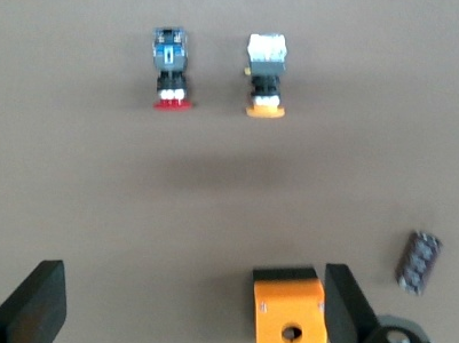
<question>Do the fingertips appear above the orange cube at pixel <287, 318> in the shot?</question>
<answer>yes</answer>
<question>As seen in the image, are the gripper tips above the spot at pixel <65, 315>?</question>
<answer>yes</answer>
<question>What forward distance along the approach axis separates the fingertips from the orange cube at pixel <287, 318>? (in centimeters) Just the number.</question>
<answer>26.2</answer>
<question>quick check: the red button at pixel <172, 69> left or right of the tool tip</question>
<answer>left</answer>
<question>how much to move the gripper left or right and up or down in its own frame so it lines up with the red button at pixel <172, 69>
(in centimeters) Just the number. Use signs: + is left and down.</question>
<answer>[4.0, -7.2]</answer>
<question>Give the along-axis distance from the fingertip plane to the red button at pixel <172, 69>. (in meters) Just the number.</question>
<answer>0.268</answer>
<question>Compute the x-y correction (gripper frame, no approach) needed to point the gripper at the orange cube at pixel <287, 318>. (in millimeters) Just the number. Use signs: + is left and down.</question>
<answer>[-73, 179]</answer>
